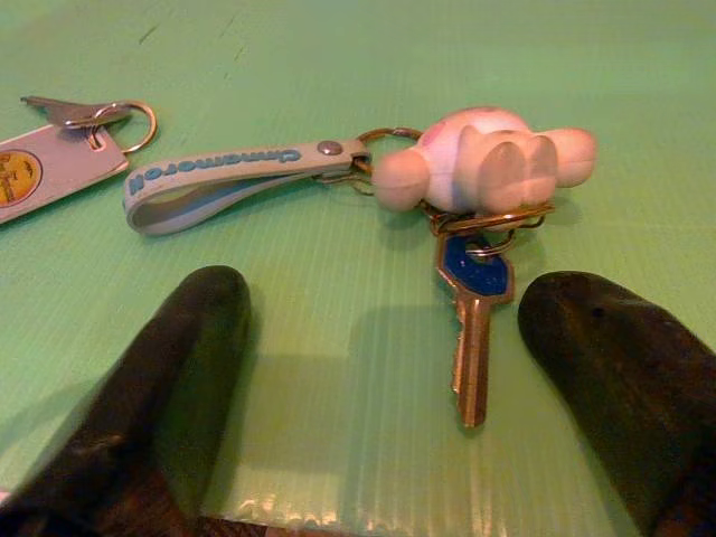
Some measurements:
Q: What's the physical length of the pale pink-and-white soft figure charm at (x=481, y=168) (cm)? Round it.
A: 5 cm
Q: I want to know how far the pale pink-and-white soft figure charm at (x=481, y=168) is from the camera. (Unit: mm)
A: 95 mm
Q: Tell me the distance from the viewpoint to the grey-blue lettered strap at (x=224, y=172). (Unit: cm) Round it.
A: 12 cm
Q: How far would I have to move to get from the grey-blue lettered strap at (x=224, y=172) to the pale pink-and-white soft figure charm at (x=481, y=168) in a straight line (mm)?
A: 64 mm
